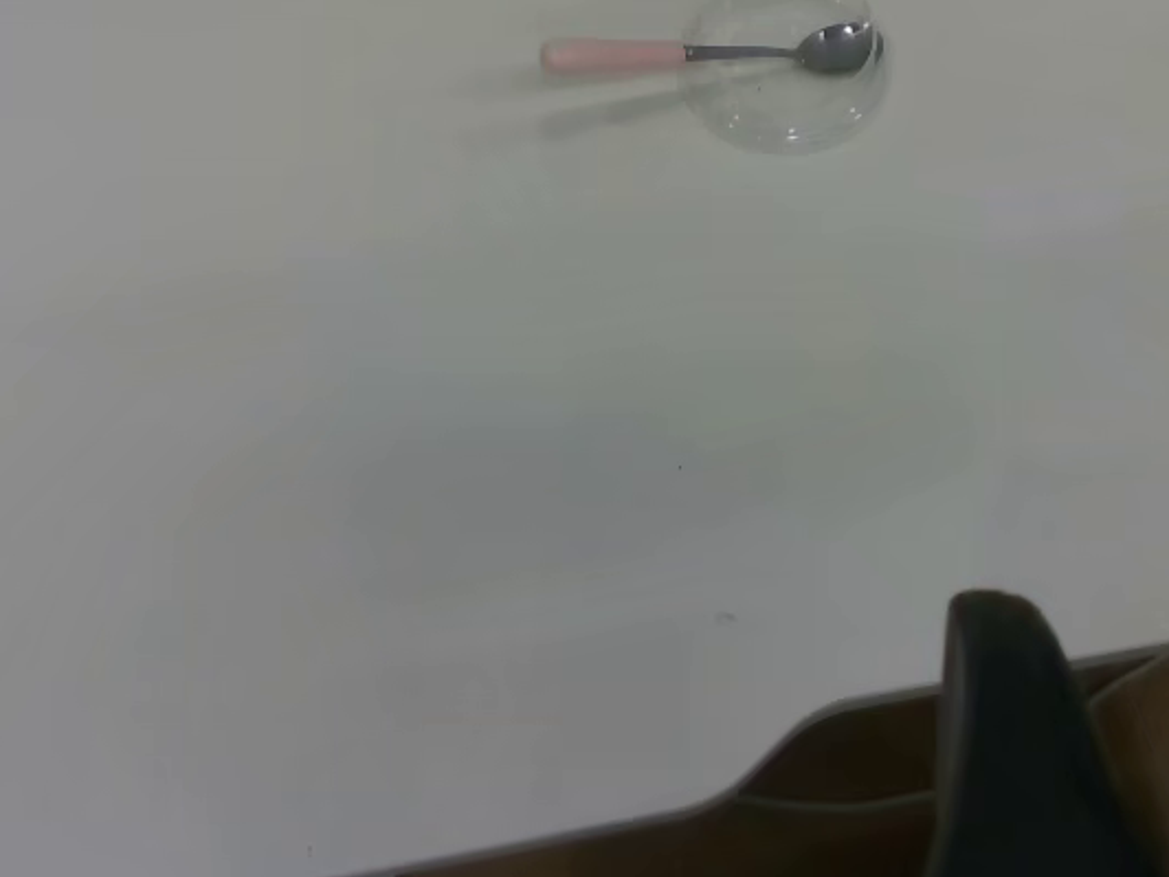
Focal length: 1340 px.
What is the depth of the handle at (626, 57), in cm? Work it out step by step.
Actual size ≈ 6.0 cm
Edge pixels: (541, 57), (684, 57)
Apparent size = 684 − 541 = 143 px
Depth = focal length × actual size ÷ apparent size = 1340 × 6.0 ÷ 143 = 56.2 cm
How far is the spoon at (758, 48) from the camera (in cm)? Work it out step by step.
Actual size ≈ 14.5 cm
Edge pixels: (541, 48), (882, 48)
Apparent size = 882 − 541 = 341 px
Depth = focal length × actual size ÷ apparent size = 1340 × 14.5 ÷ 341 = 57.0 cm
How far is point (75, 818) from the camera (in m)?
0.441
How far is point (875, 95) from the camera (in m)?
0.567
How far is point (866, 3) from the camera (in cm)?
58.7
